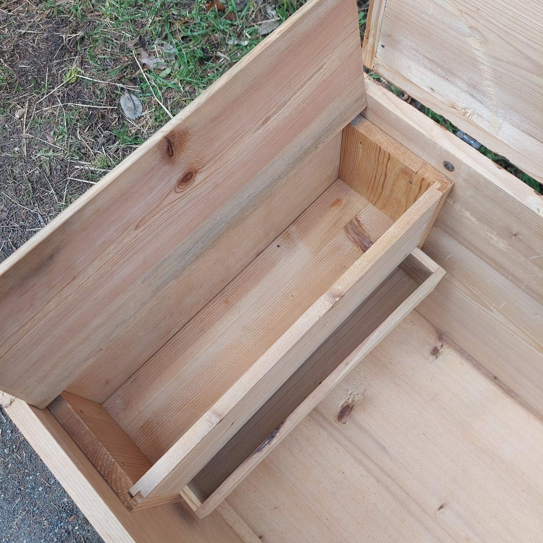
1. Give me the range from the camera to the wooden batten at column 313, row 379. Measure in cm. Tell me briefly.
Estimated at 87.7 centimetres.
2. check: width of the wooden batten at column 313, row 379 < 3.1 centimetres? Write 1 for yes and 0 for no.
0
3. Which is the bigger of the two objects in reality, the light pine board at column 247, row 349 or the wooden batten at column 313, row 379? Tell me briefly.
Probably the light pine board.
